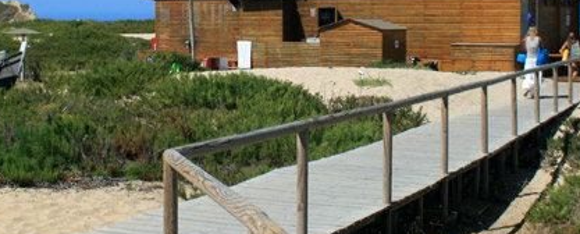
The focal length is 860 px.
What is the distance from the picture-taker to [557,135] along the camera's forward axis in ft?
43.6

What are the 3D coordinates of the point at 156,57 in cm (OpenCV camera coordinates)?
(-365, -161, 2317)

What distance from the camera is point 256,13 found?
2654 cm

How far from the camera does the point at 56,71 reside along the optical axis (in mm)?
19136

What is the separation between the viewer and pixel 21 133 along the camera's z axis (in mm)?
10247

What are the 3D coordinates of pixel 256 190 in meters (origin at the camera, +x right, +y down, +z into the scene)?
(-0.30, 0.64, 7.61)

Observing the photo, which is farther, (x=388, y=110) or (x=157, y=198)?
(x=157, y=198)

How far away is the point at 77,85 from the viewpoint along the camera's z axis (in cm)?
1569

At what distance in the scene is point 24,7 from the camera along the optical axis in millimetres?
74190

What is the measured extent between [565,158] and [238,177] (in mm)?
5403

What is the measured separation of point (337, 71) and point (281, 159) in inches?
414

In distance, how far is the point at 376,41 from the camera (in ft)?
75.9

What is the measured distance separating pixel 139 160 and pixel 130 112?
8.30 feet

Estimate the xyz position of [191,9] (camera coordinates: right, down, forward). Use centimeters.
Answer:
(-314, -342, 2692)

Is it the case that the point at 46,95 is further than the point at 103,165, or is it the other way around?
the point at 46,95

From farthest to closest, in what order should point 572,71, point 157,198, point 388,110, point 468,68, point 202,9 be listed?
point 202,9 → point 468,68 → point 572,71 → point 157,198 → point 388,110

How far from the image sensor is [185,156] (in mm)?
4491

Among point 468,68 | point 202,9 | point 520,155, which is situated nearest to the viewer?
point 520,155

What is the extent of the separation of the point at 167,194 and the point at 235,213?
2.58 ft

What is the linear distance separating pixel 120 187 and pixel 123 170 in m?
0.67

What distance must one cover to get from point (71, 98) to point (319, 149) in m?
5.04

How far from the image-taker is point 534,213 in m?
9.58

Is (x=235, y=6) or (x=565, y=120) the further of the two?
(x=235, y=6)
